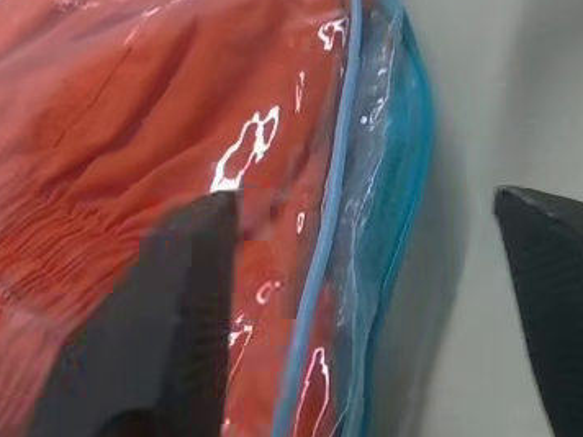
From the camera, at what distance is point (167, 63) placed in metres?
0.191

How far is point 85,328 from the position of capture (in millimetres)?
66

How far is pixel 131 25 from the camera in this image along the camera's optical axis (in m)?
0.205

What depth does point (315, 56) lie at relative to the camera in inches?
7.47

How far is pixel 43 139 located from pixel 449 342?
12.1 cm

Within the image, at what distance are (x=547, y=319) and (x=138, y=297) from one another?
0.052 m

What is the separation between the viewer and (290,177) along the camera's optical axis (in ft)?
0.557

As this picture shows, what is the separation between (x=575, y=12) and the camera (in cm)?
22.7

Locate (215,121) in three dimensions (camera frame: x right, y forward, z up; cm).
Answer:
(-2.1, 18.1, 2.7)

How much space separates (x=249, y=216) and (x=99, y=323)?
0.324ft

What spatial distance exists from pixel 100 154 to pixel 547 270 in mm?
128

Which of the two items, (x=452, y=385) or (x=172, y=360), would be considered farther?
(x=452, y=385)

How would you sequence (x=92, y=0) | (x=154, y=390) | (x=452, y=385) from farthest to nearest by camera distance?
(x=92, y=0) → (x=452, y=385) → (x=154, y=390)

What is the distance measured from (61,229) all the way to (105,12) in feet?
0.304

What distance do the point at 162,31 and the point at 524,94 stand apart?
11.9cm

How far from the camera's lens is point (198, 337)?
7.2cm

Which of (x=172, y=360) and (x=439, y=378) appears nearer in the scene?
(x=172, y=360)

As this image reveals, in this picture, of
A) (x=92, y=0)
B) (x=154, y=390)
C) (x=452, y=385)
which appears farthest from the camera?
(x=92, y=0)

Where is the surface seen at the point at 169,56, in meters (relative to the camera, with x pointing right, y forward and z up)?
(-0.037, 0.192, 0.049)

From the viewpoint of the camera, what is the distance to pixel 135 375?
2.42 inches

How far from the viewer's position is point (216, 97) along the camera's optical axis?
18.5 cm

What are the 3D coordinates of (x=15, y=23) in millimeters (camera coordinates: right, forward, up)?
(-97, 221, 68)
